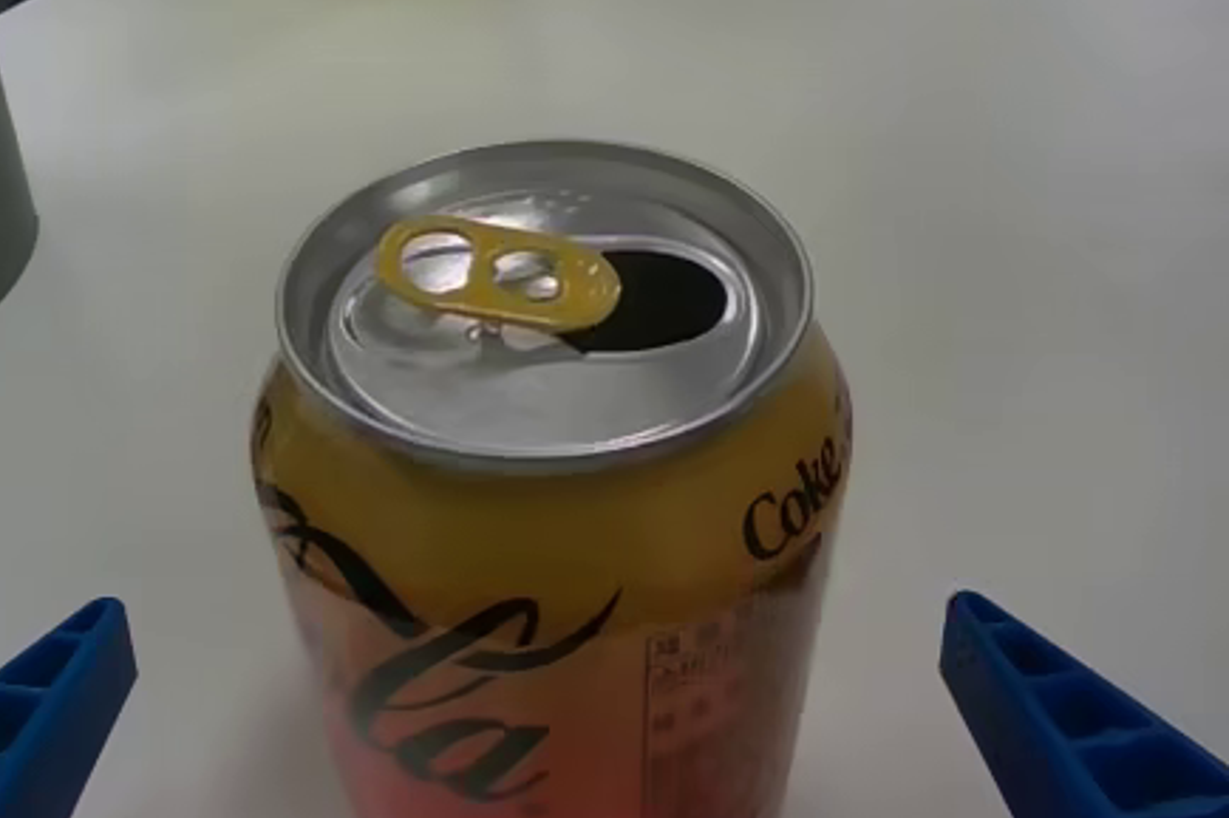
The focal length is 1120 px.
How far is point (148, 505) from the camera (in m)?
0.26
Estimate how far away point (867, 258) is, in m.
0.33
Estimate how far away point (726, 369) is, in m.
0.11
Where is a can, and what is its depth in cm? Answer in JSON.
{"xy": [550, 516], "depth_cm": 10.1}
